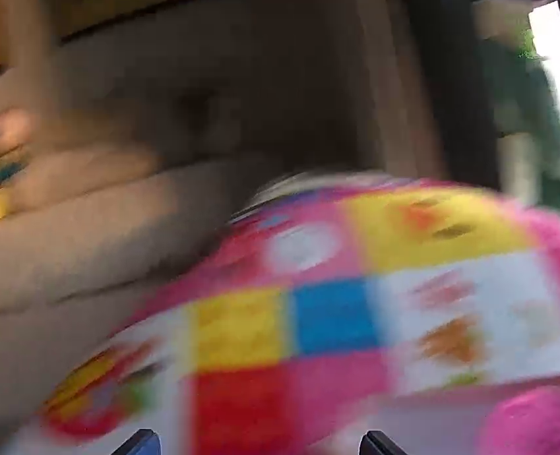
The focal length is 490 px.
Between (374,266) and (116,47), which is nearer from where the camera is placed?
(374,266)

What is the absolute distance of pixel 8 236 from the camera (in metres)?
1.34

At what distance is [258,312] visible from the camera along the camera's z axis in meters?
0.49

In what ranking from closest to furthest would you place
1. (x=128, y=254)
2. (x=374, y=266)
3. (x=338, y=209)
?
(x=374, y=266), (x=338, y=209), (x=128, y=254)

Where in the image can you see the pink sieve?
[542,438]

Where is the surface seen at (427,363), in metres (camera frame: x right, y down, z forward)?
(0.136, 0.121, 0.425)

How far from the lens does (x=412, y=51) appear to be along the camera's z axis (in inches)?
35.50

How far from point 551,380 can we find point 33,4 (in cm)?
173.8

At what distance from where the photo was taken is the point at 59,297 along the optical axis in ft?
4.33

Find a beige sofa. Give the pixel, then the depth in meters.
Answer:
(1, 286), 1.346 meters

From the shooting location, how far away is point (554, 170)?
1.37 metres

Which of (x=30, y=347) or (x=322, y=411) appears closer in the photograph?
(x=322, y=411)

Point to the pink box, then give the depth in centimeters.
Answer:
(436, 405), 30.5 centimeters

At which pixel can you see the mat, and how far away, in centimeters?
[318,326], 47.2 centimeters

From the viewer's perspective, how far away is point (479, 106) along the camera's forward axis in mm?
1067

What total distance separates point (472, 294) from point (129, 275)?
1.01 meters

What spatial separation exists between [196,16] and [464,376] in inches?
51.14

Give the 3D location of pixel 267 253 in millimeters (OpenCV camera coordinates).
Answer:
(-14, 30, 571)

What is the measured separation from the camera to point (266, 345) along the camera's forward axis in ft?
1.51

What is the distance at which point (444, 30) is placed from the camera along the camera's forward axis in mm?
1014

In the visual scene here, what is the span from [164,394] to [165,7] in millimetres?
1290
